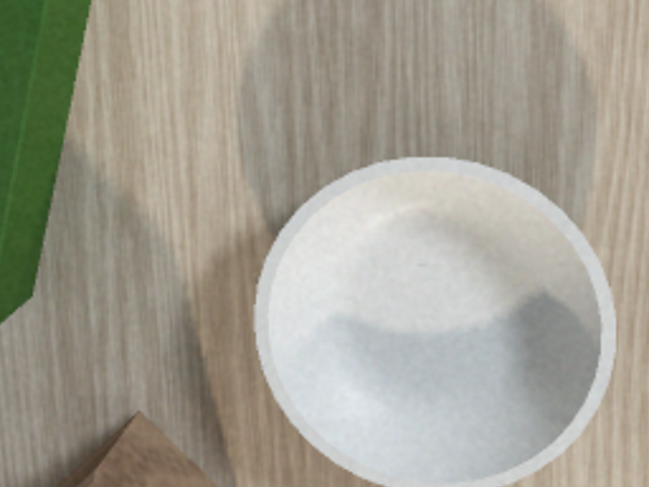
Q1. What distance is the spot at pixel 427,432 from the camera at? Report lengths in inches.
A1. 11.2 inches

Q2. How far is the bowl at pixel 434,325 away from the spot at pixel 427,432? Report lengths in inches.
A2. 1.0 inches

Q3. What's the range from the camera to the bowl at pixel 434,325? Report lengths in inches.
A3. 11.1 inches

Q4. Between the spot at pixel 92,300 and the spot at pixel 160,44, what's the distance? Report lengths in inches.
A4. 2.5 inches

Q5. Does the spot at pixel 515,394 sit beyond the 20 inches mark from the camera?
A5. no

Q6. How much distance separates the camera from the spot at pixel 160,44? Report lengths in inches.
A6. 10.9 inches

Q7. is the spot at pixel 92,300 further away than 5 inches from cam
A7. yes

